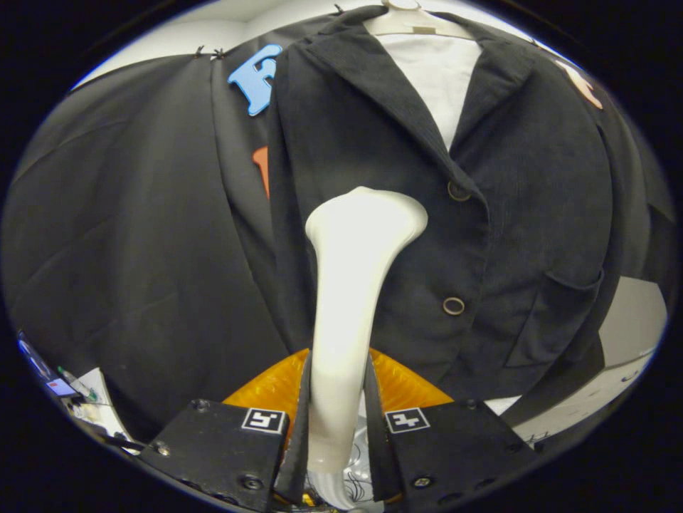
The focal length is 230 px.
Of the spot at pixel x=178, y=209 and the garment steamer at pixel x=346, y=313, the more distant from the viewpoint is the spot at pixel x=178, y=209.
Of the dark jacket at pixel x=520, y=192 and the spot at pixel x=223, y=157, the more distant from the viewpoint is the spot at pixel x=223, y=157.
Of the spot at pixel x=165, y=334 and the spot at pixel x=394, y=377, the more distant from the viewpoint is the spot at pixel x=165, y=334.
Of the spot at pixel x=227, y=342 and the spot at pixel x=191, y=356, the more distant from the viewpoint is the spot at pixel x=227, y=342.
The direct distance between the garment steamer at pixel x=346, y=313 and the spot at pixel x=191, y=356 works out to 938 mm.
